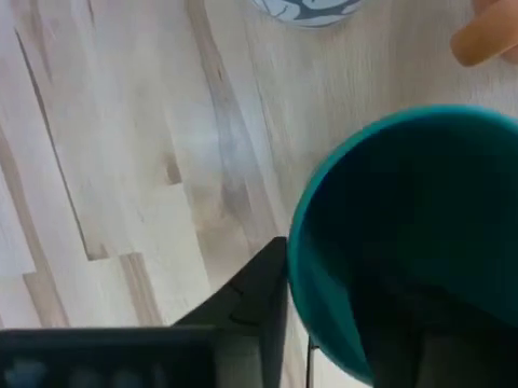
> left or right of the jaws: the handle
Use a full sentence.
To reach the handle, the hand has to go right.
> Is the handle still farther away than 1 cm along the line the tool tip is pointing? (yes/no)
yes
